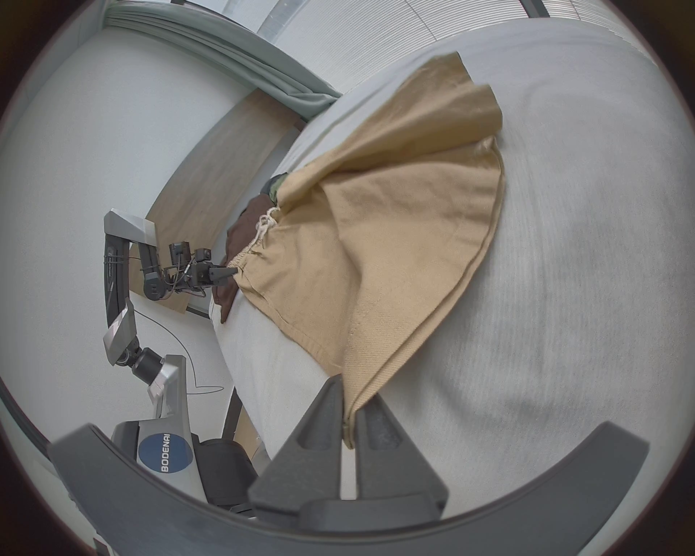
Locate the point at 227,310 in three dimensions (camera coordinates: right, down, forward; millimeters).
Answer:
(-344, 92, 485)

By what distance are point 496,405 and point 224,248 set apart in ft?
3.669

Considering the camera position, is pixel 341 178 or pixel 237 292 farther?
pixel 237 292

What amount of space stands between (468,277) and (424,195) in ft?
0.239

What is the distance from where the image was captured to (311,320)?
0.623ft

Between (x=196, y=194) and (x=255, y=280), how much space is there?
0.882 meters

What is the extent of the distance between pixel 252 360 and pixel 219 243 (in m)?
0.858

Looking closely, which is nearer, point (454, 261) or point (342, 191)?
point (454, 261)

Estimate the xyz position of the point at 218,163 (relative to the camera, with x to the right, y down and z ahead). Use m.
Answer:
(-0.714, -0.643, 0.816)

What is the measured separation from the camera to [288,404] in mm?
173

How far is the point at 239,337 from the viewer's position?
34.4 centimetres

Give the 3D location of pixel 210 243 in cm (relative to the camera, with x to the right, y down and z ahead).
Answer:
(-70.6, -18.4, 83.2)

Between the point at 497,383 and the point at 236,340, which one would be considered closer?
the point at 497,383

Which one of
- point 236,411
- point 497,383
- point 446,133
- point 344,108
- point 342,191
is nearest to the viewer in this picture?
point 497,383

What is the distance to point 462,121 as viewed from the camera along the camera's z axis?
11.5 centimetres

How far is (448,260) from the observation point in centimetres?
10.4

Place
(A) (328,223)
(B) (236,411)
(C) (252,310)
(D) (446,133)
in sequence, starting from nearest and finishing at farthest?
(D) (446,133) → (A) (328,223) → (C) (252,310) → (B) (236,411)

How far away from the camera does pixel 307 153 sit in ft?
1.901

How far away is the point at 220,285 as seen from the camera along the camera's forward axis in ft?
1.266

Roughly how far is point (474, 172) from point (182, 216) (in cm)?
113.9

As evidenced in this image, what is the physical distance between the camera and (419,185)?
0.134 metres

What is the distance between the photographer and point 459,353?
9.3 centimetres

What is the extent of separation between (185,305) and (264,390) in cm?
89.0
